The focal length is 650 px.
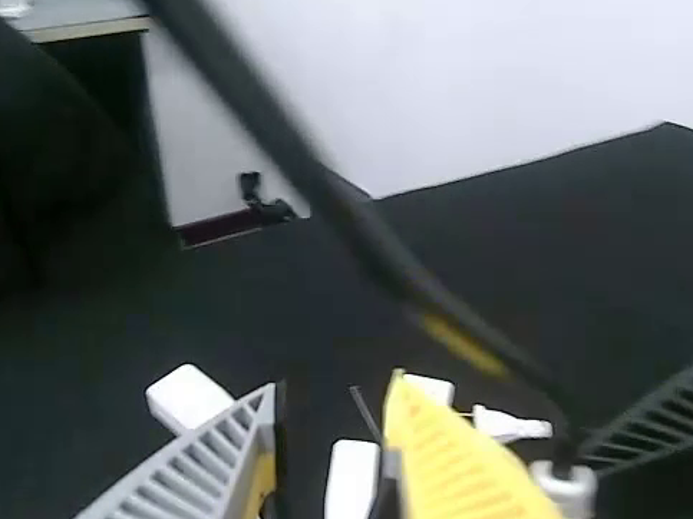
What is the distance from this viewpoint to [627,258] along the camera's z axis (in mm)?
503

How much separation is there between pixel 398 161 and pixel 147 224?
0.69 metres

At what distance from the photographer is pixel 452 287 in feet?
1.55

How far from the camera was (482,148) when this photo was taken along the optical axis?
3.324 ft

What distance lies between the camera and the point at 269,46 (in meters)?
1.41

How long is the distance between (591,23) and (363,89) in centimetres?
47.4

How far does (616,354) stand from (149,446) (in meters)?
0.29

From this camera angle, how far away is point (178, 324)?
43.7 centimetres

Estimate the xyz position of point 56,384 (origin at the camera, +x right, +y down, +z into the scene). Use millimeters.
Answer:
(-177, 76, 389)

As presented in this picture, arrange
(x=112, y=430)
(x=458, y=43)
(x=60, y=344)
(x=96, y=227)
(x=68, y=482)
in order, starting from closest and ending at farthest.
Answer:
(x=68, y=482), (x=112, y=430), (x=60, y=344), (x=96, y=227), (x=458, y=43)

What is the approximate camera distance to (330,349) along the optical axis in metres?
0.42

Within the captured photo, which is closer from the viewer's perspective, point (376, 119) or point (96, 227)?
point (96, 227)

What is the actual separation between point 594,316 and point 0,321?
1.329ft

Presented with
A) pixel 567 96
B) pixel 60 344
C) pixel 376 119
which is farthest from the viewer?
pixel 376 119

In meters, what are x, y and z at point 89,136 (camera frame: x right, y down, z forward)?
(-0.225, -0.107, 0.568)

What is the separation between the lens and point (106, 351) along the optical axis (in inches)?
16.30

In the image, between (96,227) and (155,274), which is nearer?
(155,274)

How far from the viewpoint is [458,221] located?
550 millimetres

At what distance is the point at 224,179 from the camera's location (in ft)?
5.45

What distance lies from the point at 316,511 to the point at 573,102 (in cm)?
70.2

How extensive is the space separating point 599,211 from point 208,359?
35.3cm

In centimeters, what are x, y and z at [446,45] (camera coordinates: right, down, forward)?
(15.0, -32.1, 100.3)
